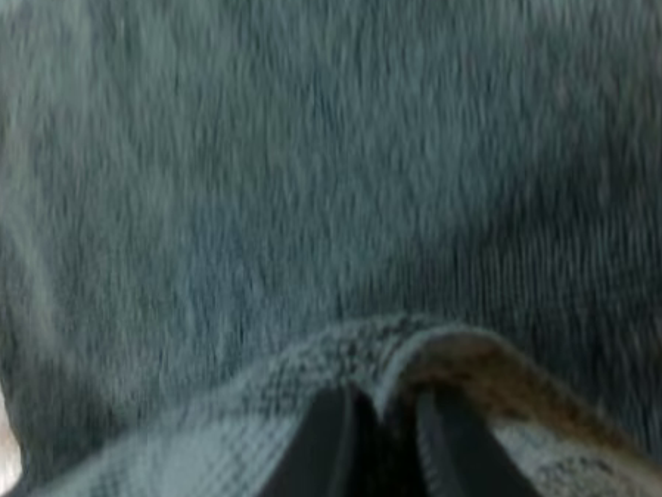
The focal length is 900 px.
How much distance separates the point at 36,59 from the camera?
279 mm

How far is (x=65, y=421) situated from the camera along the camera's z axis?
23.7 centimetres

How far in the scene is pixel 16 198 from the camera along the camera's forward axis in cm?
22.2

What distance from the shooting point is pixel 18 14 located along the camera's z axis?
10.88 inches

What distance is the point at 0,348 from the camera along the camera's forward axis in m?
0.259
